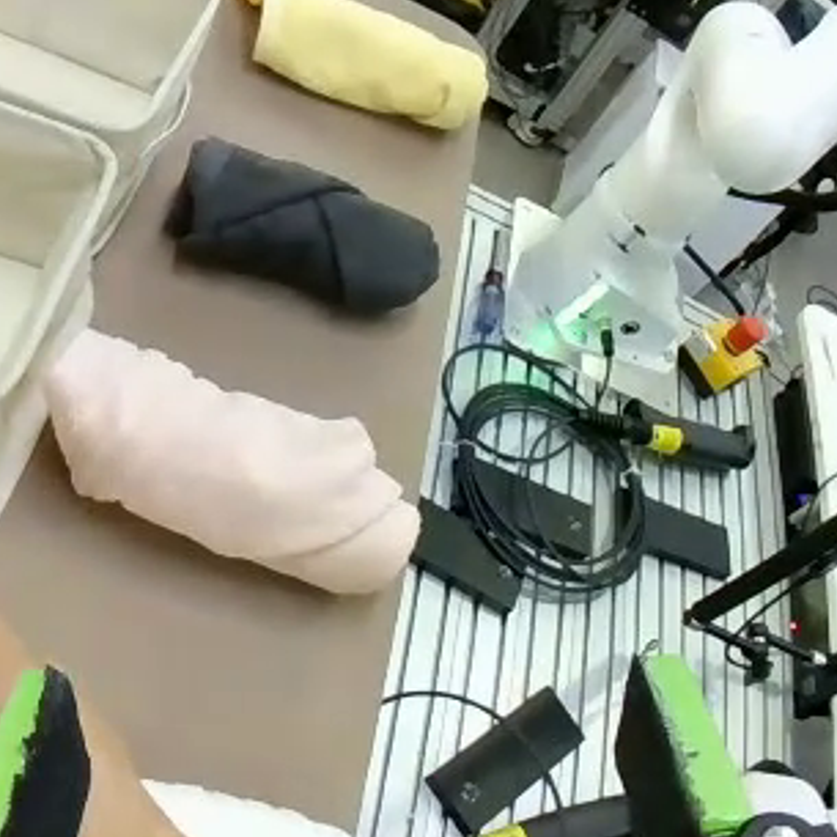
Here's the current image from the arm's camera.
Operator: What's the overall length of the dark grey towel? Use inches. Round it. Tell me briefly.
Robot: Estimated 8 inches.
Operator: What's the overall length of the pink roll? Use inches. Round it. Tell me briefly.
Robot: Estimated 9 inches.
